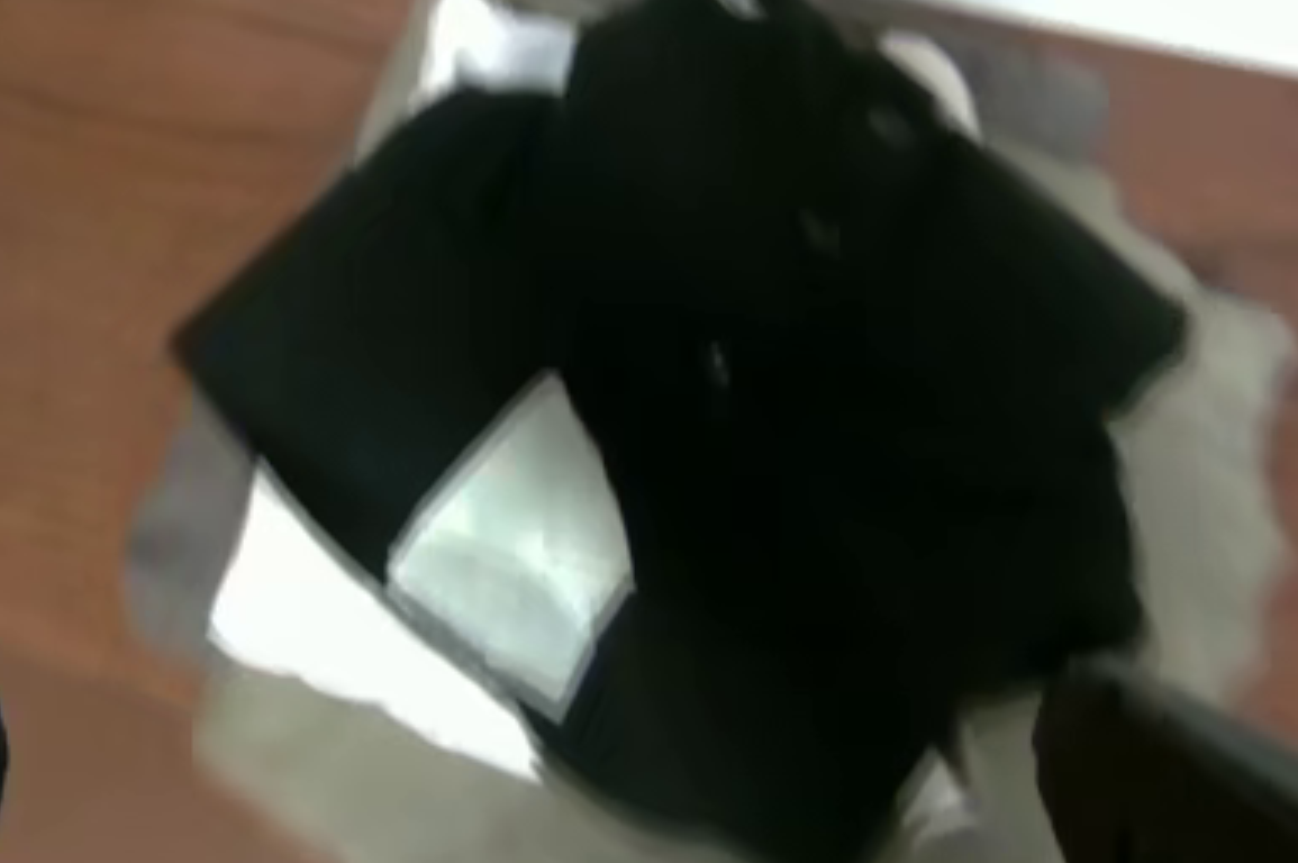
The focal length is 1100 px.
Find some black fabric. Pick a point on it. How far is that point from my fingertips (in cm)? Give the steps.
Where the fingertips would meet: at (513, 715), depth ≈ 9.5 cm
Black fabric: at (847, 342), depth ≈ 25.8 cm
Forward = object depth - fingertip depth = 25.8 - 9.5 = 16.3 cm
Right of the fingertips ≈ 7.7 cm
Down from the fingertips ≈ -3.0 cm
Total distance = √(forward² + right² + down²) = √(16.3² + 7.7² + (-3.0)²) = 18.3 cm
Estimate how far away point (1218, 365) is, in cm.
33.3
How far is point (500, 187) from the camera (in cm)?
27.7
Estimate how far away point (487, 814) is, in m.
0.281
